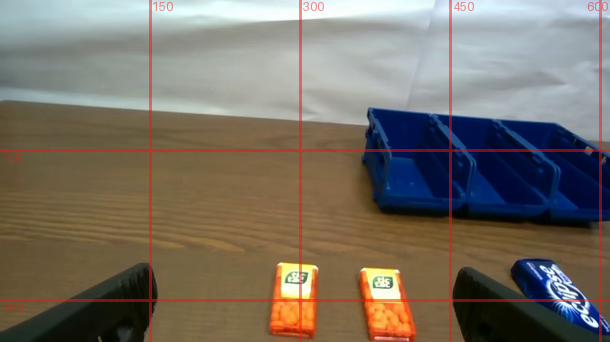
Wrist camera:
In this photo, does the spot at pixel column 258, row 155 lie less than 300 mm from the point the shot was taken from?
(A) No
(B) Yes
(A) No
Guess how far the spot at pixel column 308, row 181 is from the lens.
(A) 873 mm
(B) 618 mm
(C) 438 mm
(C) 438 mm
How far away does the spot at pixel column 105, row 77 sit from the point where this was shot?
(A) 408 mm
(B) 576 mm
(B) 576 mm
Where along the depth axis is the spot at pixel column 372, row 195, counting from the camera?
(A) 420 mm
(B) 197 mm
(A) 420 mm
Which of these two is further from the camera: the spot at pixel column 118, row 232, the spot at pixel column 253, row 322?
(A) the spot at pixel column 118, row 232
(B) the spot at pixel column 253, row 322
(A) the spot at pixel column 118, row 232
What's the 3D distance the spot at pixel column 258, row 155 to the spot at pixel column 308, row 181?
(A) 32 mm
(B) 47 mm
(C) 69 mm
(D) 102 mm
(D) 102 mm
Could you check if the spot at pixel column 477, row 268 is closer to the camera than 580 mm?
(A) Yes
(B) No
(A) Yes
